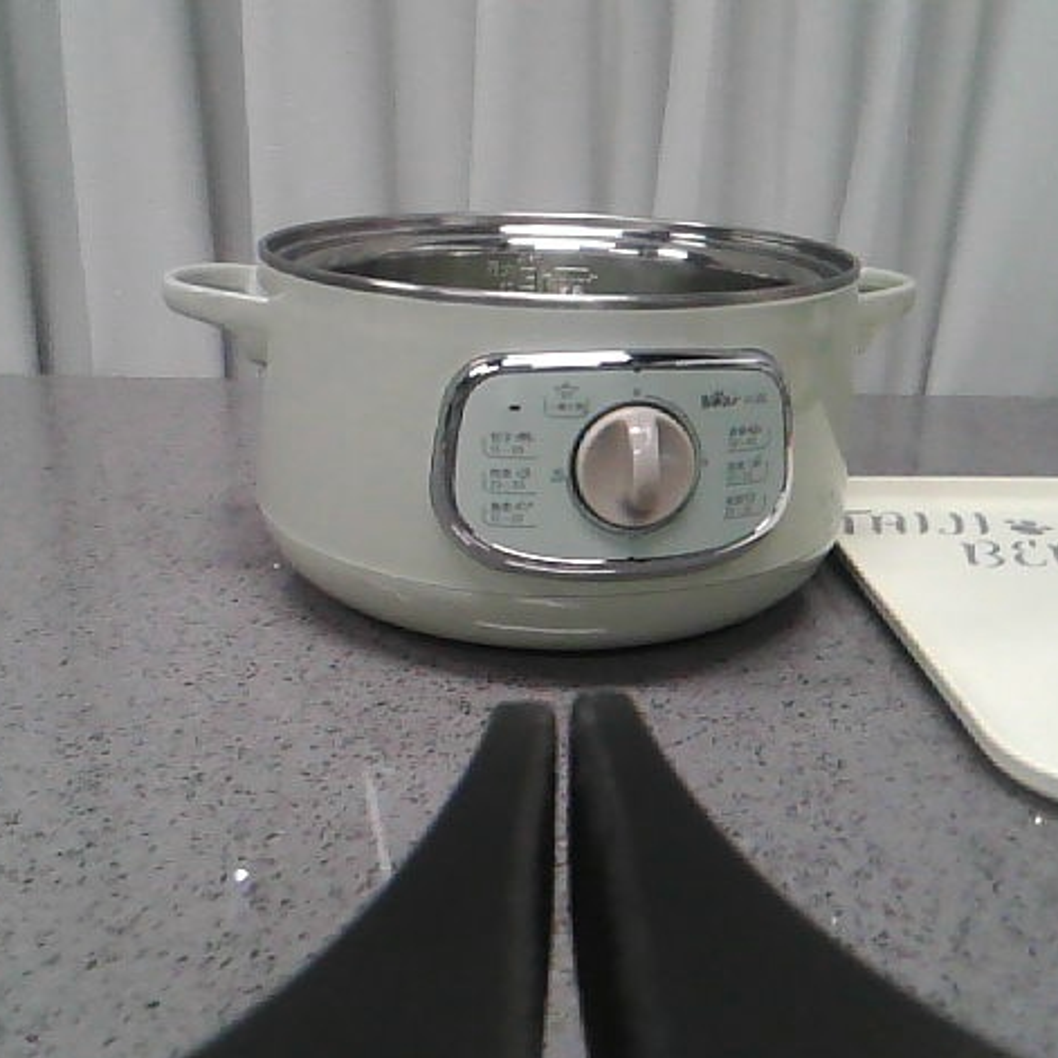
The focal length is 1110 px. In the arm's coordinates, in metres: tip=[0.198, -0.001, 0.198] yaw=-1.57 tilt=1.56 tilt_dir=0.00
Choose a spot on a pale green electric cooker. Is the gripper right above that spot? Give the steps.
Pale green electric cooker: at (555, 430)
Going straight down, the gripper lands: below the image
Offset right in the image ≈ 0.006 m
Offset up in the image ≈ 0.230 m
Image right, in the arm's axes = (cos(yaw), sin(yaw)) = (cos(-1.57), sin(-1.57)) = (0.001, -1.000)
Image up, in the arm's axes = (-sin(yaw), cos(yaw)) = (1.000, 0.001)
Move = offset right × image right + offset up × image up = 0.006 × (0.001, -1.000) + 0.230 × (1.000, 0.001) = (0.230, -0.006) m
Goal = tip + move = (0.198, -0.001) + (0.230, -0.006) = (0.428, -0.007) m
Length of the move = √(0.230² + (-0.006)²) = 0.230 m
Lined up (within 0.02 m)? 0.230 ≥ 0.02, so no
